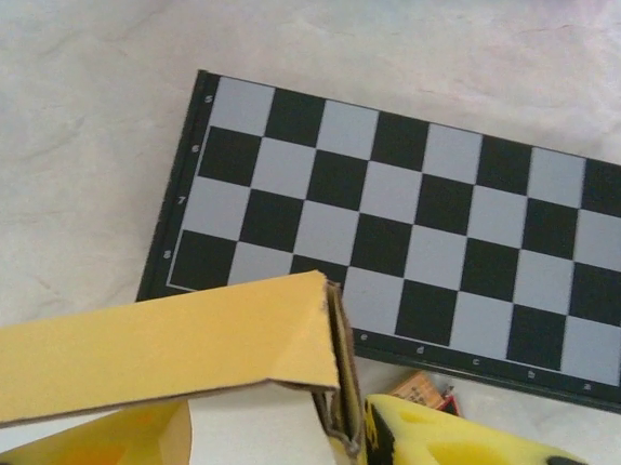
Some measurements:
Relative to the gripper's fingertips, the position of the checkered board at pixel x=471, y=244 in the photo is higher.
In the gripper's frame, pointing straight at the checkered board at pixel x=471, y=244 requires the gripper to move down.
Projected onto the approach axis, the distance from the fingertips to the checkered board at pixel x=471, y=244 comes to 20.7cm.
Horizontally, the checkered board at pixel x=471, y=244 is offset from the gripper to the right.
